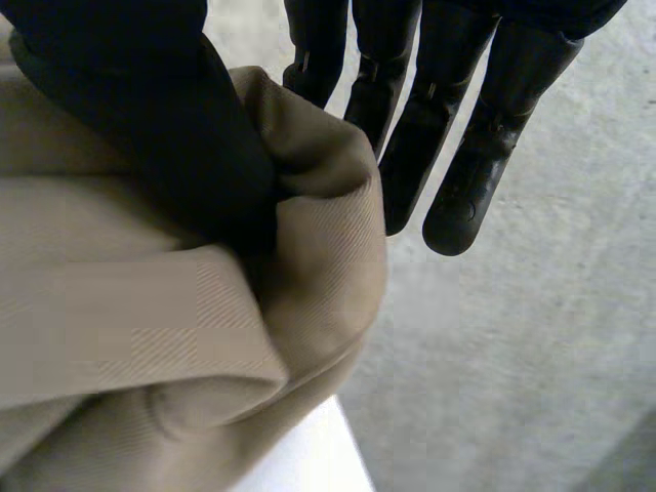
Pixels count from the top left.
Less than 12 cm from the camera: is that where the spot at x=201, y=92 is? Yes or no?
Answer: Yes
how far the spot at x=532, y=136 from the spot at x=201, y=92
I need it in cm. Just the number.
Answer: 59.2
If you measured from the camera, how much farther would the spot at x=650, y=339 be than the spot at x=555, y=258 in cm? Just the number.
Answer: 11.8
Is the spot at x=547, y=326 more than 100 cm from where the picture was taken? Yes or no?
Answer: No
